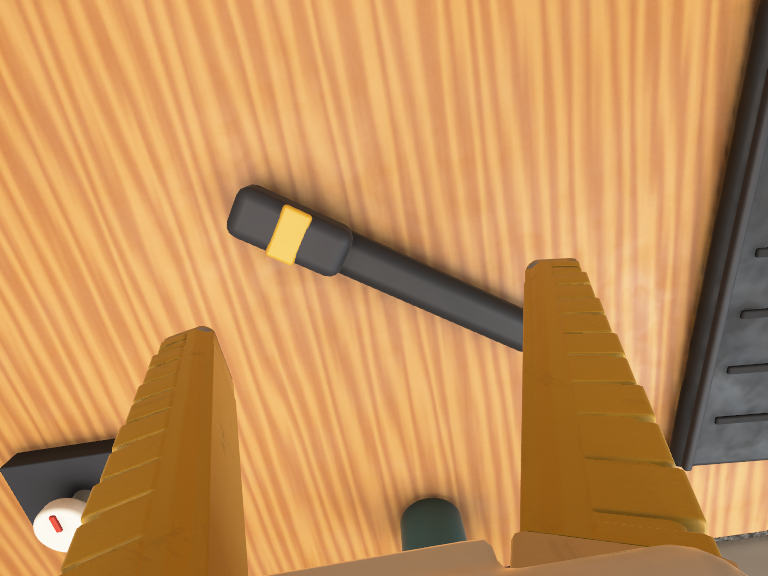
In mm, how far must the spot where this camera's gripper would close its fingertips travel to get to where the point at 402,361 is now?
222

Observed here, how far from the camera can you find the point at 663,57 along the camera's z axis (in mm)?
303

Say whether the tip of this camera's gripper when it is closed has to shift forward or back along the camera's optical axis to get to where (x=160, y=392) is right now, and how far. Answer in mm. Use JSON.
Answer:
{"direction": "back", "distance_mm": 50}

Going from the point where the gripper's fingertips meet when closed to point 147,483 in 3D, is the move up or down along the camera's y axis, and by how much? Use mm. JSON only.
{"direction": "down", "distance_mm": 24}

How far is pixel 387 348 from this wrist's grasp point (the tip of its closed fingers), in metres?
0.213

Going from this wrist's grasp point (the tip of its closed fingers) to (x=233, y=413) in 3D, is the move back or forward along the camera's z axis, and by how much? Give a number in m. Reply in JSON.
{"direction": "back", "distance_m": 0.026}

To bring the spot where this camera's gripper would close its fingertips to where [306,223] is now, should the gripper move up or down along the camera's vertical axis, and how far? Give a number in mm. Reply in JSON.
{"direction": "up", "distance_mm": 61}

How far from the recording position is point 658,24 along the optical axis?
29.6cm

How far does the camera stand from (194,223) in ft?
1.094

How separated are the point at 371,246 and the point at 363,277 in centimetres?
2.5

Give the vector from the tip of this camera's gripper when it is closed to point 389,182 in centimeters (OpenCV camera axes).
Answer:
(0.9, -9.8, 16.0)

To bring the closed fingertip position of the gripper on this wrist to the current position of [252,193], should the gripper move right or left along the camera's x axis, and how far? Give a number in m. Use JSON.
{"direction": "left", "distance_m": 0.088}

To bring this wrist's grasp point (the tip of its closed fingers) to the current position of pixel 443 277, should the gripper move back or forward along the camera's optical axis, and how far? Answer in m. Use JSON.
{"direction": "forward", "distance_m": 0.164}

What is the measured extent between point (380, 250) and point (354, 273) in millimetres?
27

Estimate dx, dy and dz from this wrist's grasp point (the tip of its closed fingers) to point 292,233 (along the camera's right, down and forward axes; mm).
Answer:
(-61, -54, 131)

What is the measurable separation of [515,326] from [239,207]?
0.232 m

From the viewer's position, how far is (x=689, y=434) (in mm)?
393

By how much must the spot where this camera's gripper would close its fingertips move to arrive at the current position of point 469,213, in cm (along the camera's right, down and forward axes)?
(7.3, -7.5, 17.0)

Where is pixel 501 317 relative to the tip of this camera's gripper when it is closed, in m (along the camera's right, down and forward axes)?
(0.100, 0.009, 0.172)

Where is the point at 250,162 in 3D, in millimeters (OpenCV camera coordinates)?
(-102, -96, 319)
